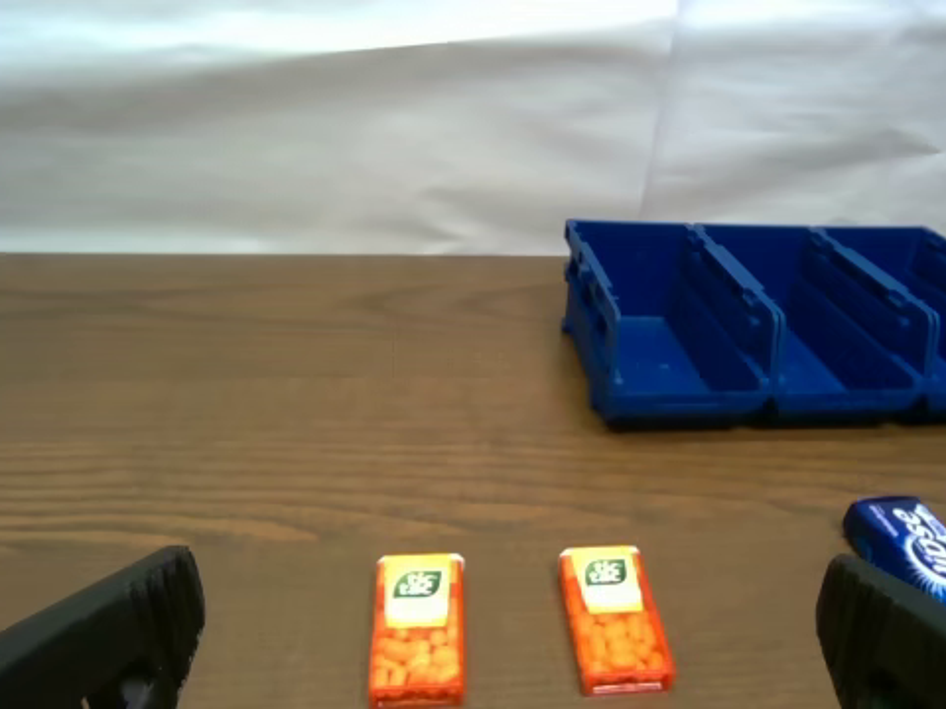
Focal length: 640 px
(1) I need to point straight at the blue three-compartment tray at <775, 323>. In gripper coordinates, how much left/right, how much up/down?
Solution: Right by 6 in, then down by 3 in
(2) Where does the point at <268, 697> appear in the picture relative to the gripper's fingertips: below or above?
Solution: Below
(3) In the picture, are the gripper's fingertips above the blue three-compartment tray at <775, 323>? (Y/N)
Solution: N
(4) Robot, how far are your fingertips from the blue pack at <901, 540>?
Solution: Approx. 11 in
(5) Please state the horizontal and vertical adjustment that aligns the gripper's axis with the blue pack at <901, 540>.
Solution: Right by 7 in, then down by 5 in
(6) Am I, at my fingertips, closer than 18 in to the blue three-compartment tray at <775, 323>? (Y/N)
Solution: Y
